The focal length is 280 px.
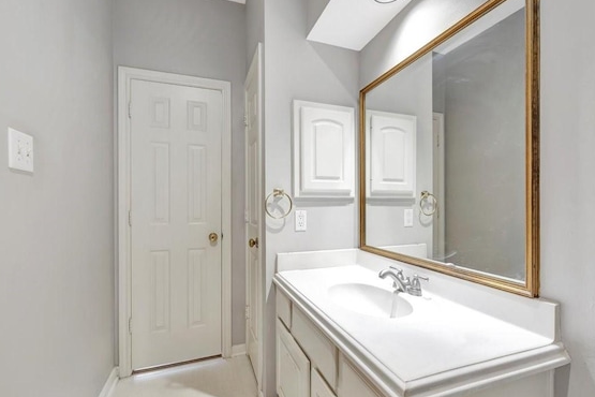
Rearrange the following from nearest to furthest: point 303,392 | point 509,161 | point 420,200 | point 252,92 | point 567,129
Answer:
point 567,129 < point 509,161 < point 303,392 < point 420,200 < point 252,92

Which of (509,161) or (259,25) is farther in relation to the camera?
(259,25)

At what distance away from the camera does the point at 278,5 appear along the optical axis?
5.26ft

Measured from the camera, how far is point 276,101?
1.58m

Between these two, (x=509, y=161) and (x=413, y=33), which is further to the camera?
(x=413, y=33)

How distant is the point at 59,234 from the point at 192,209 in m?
0.96

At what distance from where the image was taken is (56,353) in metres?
1.12

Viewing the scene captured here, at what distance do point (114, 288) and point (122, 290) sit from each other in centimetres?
6

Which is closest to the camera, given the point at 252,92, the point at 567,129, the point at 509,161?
the point at 567,129

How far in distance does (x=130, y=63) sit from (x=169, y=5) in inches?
21.2

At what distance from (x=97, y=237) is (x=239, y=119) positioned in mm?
1266

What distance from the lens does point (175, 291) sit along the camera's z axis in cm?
205

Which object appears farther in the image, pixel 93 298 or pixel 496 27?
pixel 93 298

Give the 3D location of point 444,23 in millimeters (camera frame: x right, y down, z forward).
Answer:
(595, -707, 1154)

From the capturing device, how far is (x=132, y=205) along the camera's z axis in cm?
197

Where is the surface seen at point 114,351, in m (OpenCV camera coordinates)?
(-1.27, 1.06, 1.90)

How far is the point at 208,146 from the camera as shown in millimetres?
2145

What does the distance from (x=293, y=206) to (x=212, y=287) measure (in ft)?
3.44

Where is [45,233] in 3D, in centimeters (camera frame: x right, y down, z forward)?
(-97, 14, 107)

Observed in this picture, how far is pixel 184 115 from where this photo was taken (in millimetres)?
2091

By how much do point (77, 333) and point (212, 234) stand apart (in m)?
0.98

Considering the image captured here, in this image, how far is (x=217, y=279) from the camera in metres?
2.15

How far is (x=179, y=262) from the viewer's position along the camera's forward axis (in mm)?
2063
